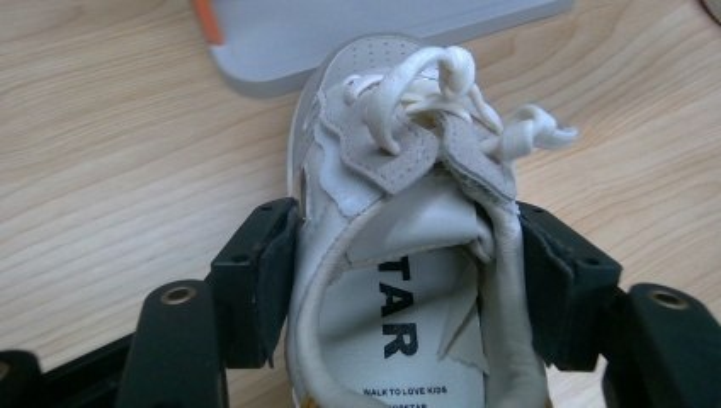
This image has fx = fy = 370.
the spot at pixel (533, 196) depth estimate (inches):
7.2
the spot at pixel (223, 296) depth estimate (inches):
2.7
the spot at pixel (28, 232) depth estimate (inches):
5.8
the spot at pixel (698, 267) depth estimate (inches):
7.0
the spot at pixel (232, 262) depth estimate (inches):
2.7
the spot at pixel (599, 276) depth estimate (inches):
2.6
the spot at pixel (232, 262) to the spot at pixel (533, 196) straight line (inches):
6.3
